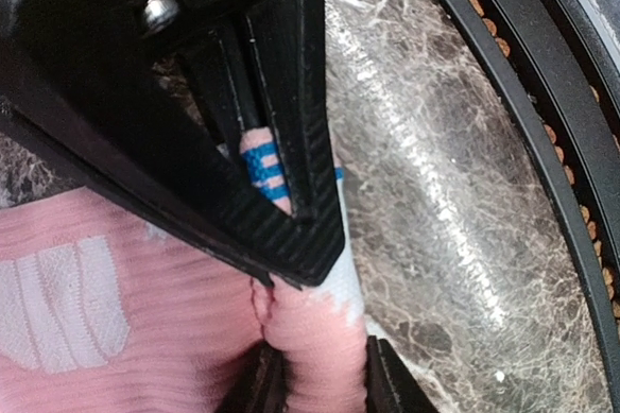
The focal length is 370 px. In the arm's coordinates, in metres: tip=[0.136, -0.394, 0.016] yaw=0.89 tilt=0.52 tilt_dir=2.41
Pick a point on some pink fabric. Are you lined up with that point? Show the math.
Pink fabric: at (114, 320)
Where the gripper would land: (324, 355)
Error right in the image ≈ -0.062 m
Error up in the image ≈ 0.008 m
Image right, in the arm's axes = (cos(yaw), sin(yaw)) = (cos(0.89), sin(0.89)) = (0.629, 0.777)
Image up, in the arm's axes = (-sin(yaw), cos(yaw)) = (-0.777, 0.629)
Move = error right · image right + error up · image up = -0.062 · (0.629, 0.777) + 0.008 · (-0.777, 0.629) = (-0.045, -0.043) m
New position = tip + move = (0.136, -0.394) + (-0.045, -0.043) = (0.091, -0.437) m
Length of the move = √((-0.045)² + (-0.043)²) = 0.062 m
Lined up (within 0.02 m)? 0.062 ≥ 0.02, so no
